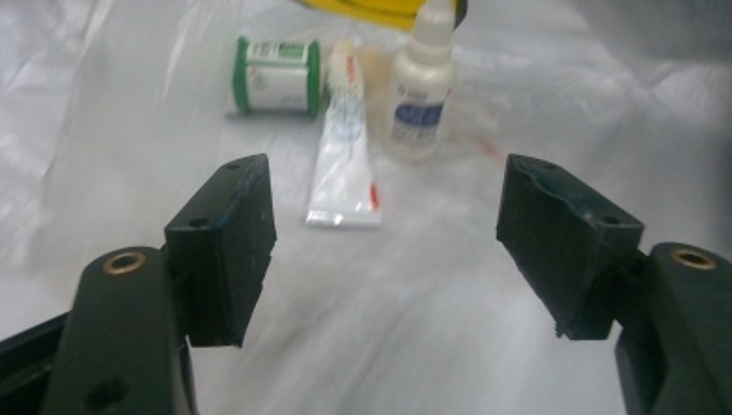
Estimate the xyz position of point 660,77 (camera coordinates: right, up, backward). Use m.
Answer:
(0.218, 0.096, -0.299)

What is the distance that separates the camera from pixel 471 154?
0.226 metres

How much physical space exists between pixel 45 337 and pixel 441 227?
0.156m

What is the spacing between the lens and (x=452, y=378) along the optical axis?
14.9cm

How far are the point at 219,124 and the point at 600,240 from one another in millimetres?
198

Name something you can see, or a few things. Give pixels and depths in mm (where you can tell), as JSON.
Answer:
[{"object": "clear plastic bag", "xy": [111, 100]}, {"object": "green-capped roll", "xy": [277, 75], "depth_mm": 209}, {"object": "dropper bottle", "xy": [421, 86], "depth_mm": 186}, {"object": "white tube", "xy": [344, 163], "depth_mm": 203}]

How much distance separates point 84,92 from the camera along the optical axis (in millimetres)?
227

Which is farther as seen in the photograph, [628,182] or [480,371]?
[628,182]

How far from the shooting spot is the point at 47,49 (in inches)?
9.84

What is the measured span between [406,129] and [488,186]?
52 mm

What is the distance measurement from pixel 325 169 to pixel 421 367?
0.102 metres

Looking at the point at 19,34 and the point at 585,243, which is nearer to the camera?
the point at 585,243

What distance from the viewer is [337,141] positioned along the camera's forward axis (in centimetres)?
20.9

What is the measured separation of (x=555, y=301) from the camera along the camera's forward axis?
86 mm

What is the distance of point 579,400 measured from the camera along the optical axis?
14.7 cm

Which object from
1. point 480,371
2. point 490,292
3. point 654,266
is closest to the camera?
point 654,266

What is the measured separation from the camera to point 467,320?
0.537ft

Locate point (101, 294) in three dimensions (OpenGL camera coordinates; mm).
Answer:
(-42, -14, -64)
